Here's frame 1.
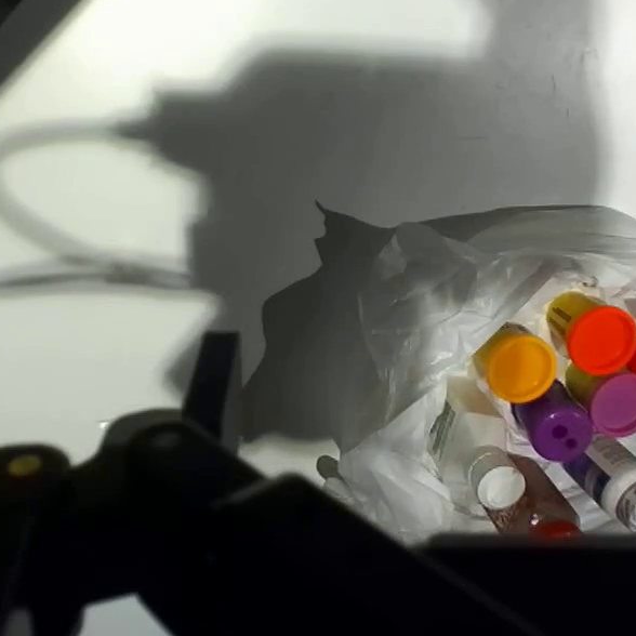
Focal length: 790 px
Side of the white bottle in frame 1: right.
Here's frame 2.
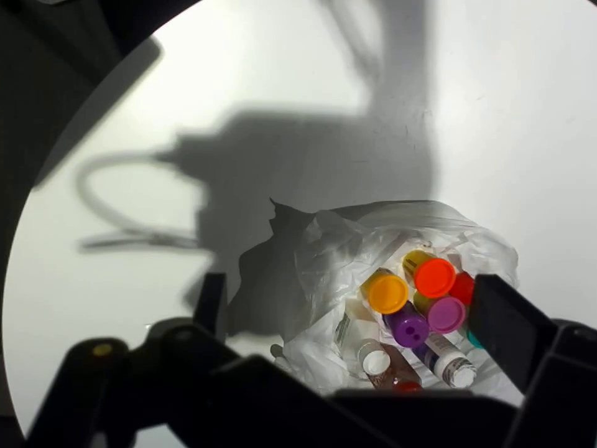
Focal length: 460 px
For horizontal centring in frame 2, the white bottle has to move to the left.
